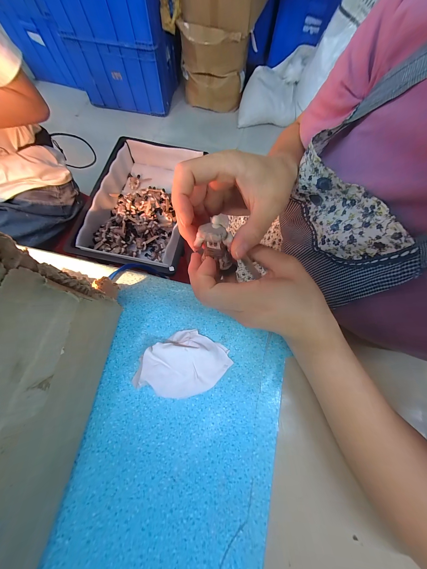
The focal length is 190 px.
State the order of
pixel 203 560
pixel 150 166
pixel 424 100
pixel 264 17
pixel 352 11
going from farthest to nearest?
pixel 264 17
pixel 352 11
pixel 150 166
pixel 203 560
pixel 424 100

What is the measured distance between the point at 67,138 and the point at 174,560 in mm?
980

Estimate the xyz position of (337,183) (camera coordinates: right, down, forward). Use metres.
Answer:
(0.115, -0.093, 0.179)

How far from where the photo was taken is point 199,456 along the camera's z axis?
20.9cm

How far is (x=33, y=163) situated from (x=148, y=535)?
77.0cm

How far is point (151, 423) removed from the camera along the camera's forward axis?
21.9 cm

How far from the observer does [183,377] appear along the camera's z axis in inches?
8.49

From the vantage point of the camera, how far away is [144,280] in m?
0.274

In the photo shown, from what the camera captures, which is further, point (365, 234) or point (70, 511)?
point (70, 511)

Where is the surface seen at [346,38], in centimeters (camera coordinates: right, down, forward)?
(85.2, -157.5, 124.1)

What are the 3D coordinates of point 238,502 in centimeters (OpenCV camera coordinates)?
(2.6, 22.4, 19.9)

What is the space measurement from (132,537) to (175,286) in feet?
0.853

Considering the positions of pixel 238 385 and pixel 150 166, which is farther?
pixel 150 166

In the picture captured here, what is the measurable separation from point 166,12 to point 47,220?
1.765 m

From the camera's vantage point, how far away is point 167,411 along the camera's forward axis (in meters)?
0.223

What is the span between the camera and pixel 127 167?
719mm

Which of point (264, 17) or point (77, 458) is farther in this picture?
point (264, 17)

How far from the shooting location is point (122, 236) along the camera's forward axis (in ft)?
1.962

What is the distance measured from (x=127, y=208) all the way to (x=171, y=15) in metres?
1.660

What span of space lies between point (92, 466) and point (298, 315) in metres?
0.265

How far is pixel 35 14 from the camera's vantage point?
1243mm

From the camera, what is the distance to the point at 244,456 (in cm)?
21.1

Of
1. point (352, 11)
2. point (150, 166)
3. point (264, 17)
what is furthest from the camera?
point (264, 17)
